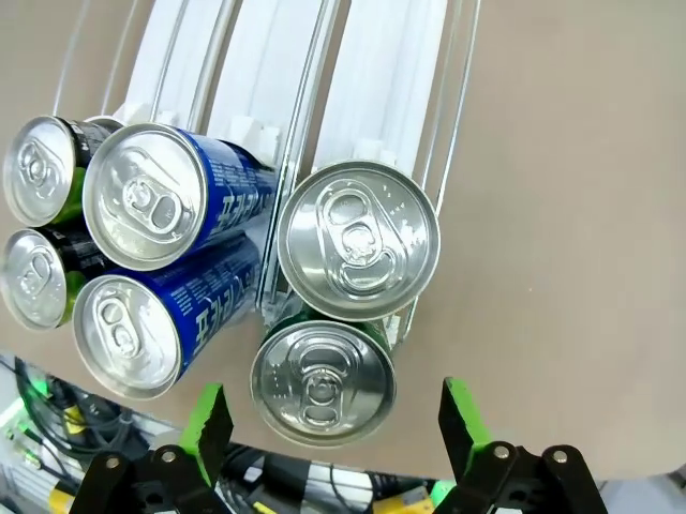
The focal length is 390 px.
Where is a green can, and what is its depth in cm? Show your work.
Location: (323, 375)
Endpoints: (256, 356), (394, 400)
Size in the image = √((394 - 256)² + (400 - 356)²) = 145 px
Physical size ≈ 5.1 cm
Depth = focal length · physical size / size in the image = 390 · 5.1 / 145 = 13.7 cm
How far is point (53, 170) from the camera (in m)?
0.13
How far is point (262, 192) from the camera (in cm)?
20.0
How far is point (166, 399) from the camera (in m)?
0.29
